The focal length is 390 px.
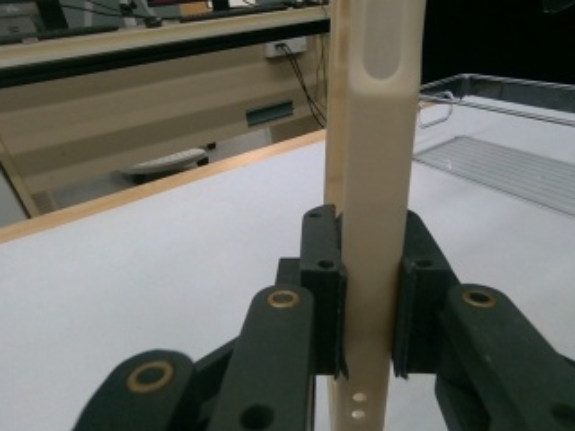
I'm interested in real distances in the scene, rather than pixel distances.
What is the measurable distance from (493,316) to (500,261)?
0.216 meters

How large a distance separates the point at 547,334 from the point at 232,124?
1.472m

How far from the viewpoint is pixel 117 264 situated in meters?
0.319

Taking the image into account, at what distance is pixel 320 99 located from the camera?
1.688 meters

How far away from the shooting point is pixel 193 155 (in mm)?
2132

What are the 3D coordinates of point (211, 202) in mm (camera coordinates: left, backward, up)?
(75, -395, 13)

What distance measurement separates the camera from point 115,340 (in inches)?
9.59

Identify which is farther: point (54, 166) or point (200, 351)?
point (54, 166)

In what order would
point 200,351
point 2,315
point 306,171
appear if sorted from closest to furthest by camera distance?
point 200,351 < point 2,315 < point 306,171

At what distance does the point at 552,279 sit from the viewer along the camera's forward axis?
0.751ft

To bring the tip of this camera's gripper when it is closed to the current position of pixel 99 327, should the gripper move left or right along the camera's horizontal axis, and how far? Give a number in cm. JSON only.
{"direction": "left", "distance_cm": 13.7}

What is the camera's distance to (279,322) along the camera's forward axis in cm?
6.7

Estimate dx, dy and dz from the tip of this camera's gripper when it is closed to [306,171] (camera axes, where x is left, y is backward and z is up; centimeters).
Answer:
(-0.3, -31.8, 5.6)

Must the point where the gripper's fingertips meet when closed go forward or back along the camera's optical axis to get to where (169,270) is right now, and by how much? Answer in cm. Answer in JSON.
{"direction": "forward", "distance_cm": 18.9}

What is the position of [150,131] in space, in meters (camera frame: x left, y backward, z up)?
(0.486, -1.426, 0.298)

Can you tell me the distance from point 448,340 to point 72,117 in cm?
145.2

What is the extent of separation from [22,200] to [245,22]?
927mm

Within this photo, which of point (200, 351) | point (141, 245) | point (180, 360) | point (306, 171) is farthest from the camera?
point (306, 171)

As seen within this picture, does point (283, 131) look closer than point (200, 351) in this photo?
No

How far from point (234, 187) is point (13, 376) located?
0.797ft

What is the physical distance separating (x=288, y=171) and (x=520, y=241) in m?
0.246

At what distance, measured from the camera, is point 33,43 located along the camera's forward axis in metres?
1.193

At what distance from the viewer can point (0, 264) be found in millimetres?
345

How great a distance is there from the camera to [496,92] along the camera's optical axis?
0.390m

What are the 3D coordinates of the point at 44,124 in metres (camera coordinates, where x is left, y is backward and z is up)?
(0.755, -1.267, 0.283)

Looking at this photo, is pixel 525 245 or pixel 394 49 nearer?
pixel 394 49

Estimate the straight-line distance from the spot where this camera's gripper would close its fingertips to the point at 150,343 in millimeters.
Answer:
173
